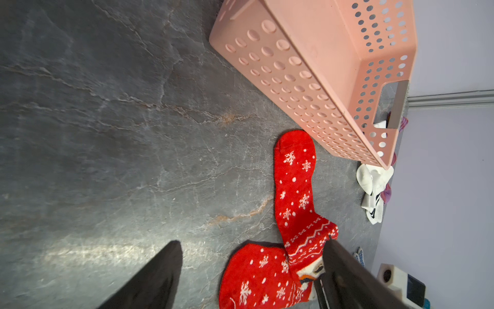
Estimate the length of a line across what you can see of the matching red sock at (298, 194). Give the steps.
True span ~ 18.7 cm
Opposite edges: (282, 136), (321, 273)
Span in the image = sqrt((321 - 282)**2 + (273 - 136)**2) = 142 px
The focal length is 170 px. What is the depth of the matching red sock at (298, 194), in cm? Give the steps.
Depth = focal length * true span / span in the image = 170 * 18.7 / 142 = 22.4 cm
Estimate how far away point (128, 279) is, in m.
0.138
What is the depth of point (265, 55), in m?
0.132
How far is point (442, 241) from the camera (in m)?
0.515
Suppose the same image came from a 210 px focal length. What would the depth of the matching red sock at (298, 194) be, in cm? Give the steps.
Depth = focal length * true span / span in the image = 210 * 18.7 / 142 = 27.7 cm
